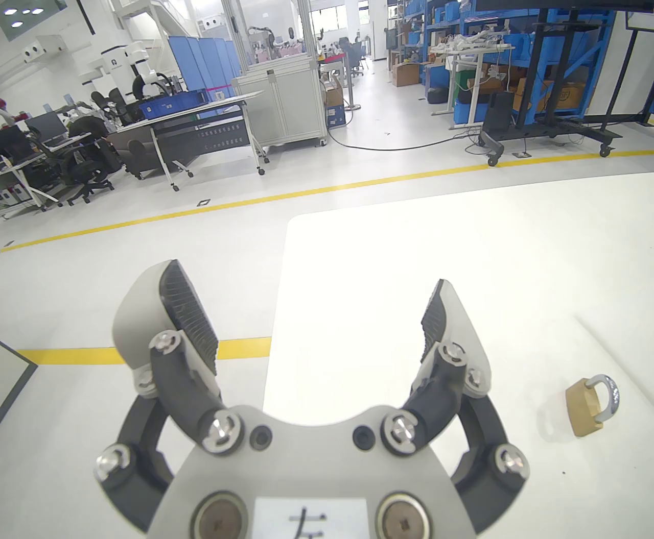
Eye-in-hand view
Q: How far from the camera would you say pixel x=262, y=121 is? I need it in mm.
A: Roughly 3004 mm from the viewpoint.
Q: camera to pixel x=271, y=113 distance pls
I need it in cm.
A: Roughly 295.2 cm from the viewpoint.
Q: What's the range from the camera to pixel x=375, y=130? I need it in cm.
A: Somewhere near 333.0 cm.
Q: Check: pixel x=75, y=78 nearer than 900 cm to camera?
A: Yes
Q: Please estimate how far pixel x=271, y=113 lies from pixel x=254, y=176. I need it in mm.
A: I'd say 927 mm.
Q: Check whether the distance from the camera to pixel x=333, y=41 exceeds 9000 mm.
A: No
